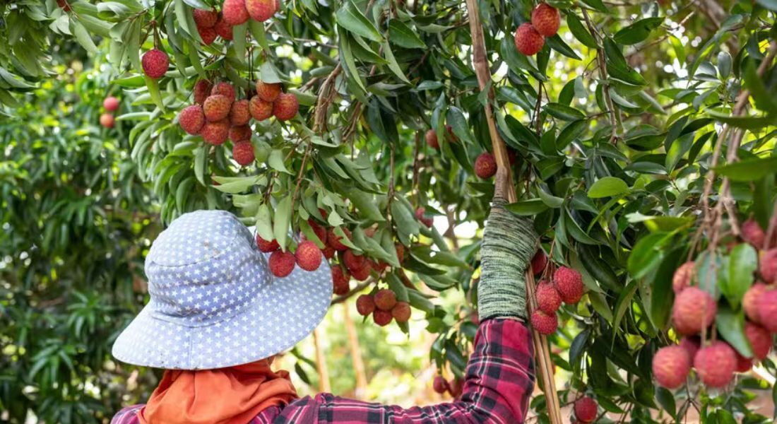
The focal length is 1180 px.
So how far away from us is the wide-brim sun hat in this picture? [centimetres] The camera is 181 cm from the wide-brim sun hat.
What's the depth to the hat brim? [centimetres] It's about 181 cm away.
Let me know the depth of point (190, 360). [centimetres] 178 cm, roughly.
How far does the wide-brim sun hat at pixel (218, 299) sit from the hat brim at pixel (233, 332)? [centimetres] Just about 6 cm.
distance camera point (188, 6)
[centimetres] Estimated at 171 cm.
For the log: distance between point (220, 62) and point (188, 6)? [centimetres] Roughly 17 cm in a straight line.
